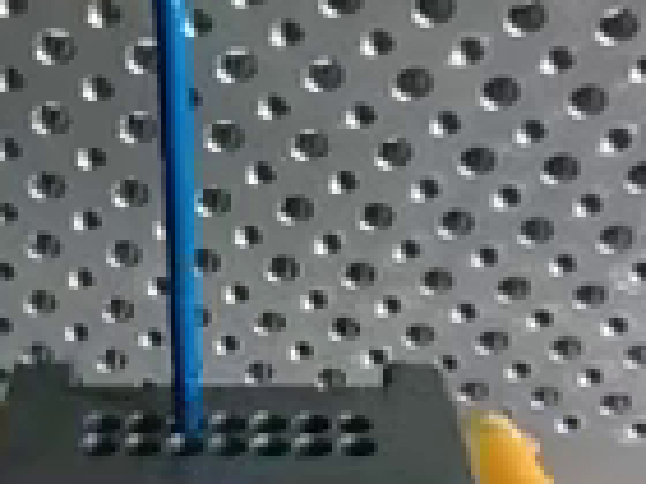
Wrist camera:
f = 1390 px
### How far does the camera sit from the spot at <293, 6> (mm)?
299 millimeters

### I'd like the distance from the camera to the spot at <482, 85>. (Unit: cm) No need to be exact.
32 centimeters

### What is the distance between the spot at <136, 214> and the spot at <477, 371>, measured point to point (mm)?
108 millimeters

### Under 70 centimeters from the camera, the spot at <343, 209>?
yes

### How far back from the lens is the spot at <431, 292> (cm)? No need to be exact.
36 centimeters

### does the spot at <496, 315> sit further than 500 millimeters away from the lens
no

